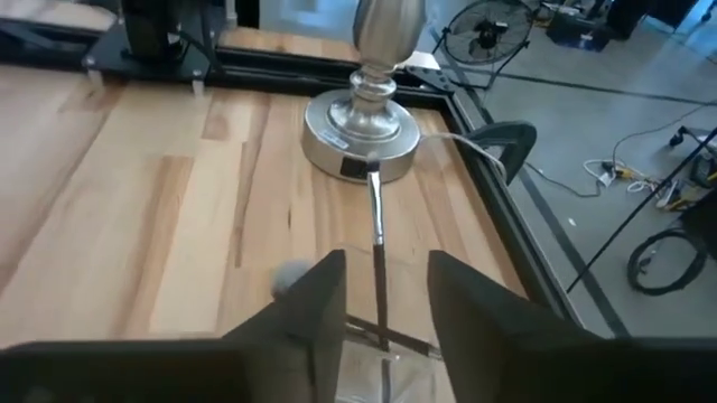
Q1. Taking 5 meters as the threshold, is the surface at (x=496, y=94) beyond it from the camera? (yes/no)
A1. no

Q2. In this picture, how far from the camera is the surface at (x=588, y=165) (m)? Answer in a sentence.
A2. Seen from the camera, the surface at (x=588, y=165) lies at a depth of 2.06 meters.

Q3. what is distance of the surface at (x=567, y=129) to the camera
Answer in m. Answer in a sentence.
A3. Looking through the camera, the surface at (x=567, y=129) is about 2.31 meters away.

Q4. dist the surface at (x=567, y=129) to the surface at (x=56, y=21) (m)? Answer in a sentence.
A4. Measured point to point, the surface at (x=567, y=129) and the surface at (x=56, y=21) are 2.55 meters apart.

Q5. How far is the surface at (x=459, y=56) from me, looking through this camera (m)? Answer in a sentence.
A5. The distance between the lens and the surface at (x=459, y=56) is 2.45 meters.

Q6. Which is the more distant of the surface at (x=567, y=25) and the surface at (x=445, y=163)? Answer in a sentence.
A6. Between the surface at (x=567, y=25) and the surface at (x=445, y=163), the greater distance from the camera belongs to the surface at (x=567, y=25).

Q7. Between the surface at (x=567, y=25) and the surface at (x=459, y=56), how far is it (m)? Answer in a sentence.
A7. The straight-line distance between the surface at (x=459, y=56) and the surface at (x=567, y=25) is 1.56 meters.

